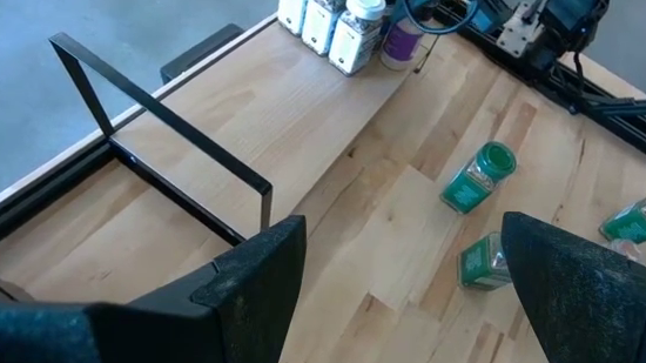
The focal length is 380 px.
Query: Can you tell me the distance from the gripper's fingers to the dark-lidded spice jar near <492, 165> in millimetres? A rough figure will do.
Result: roughly 344 mm
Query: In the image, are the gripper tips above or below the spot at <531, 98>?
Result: below
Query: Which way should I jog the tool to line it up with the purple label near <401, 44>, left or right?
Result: right
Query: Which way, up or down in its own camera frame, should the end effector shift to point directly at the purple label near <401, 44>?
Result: up
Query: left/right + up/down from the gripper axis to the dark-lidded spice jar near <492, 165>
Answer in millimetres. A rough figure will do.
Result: right: 132 mm, down: 92 mm
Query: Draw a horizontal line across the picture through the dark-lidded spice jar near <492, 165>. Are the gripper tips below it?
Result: yes
